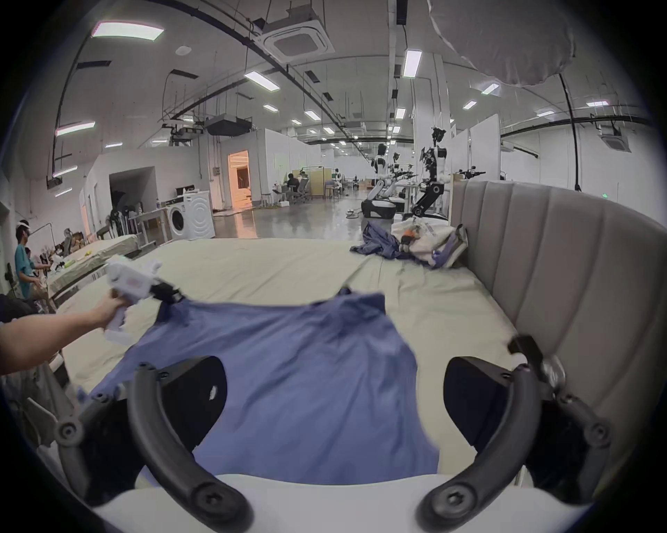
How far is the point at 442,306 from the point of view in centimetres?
47.1

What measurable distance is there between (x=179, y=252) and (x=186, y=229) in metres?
2.174

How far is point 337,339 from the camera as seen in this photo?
38.5 centimetres

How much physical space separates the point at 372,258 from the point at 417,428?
65.0 centimetres

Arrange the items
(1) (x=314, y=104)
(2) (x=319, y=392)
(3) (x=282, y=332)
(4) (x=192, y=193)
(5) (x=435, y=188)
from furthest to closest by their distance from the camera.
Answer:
(1) (x=314, y=104), (4) (x=192, y=193), (5) (x=435, y=188), (3) (x=282, y=332), (2) (x=319, y=392)

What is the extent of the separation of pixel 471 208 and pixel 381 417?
0.754 metres

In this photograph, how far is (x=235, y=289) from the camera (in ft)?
1.927

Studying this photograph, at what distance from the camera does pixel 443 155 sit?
5.893 feet

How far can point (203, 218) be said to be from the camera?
2789mm

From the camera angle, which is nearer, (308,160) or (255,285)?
(255,285)

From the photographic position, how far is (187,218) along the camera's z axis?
246.8 cm

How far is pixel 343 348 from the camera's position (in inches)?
14.61

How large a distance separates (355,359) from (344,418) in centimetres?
12.1

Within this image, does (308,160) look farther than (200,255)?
Yes

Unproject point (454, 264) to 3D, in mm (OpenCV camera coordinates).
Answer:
(480, -8, 692)

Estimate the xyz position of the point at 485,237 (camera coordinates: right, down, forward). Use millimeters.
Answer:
(510, -100, 535)

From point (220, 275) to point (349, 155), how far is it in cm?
719.0

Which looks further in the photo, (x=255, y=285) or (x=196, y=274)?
(x=196, y=274)

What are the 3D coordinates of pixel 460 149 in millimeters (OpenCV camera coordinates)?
(2221, -2064, 2590)

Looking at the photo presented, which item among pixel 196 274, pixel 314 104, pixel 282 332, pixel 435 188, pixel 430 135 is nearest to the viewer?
pixel 282 332

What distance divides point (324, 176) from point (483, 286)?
690.7 cm

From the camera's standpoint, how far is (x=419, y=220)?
0.870 meters

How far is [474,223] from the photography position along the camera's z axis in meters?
0.613
